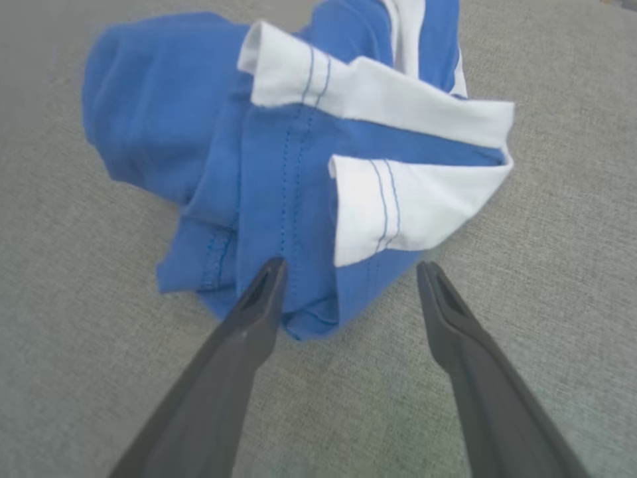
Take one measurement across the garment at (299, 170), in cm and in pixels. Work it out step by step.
Actual span ~ 12.9 cm
Opposite edges: (139, 187), (507, 150)
Apparent span = sqrt((507 - 139)**2 + (187 - 150)**2) = 370 px
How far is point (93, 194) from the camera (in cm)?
16.9
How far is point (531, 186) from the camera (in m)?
0.159
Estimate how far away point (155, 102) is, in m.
0.098
